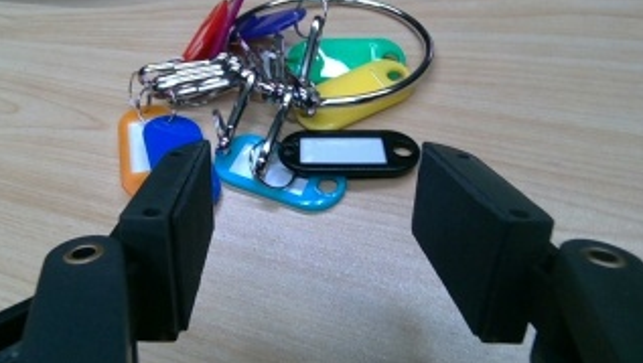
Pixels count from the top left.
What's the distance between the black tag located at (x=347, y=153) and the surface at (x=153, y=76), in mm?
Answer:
82 millimeters
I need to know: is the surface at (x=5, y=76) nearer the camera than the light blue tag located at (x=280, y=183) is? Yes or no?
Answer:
No
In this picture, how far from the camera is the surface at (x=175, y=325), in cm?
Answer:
7.3 centimeters
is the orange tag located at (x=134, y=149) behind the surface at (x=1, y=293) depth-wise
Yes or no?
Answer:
Yes
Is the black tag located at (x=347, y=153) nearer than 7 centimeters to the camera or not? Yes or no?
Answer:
No
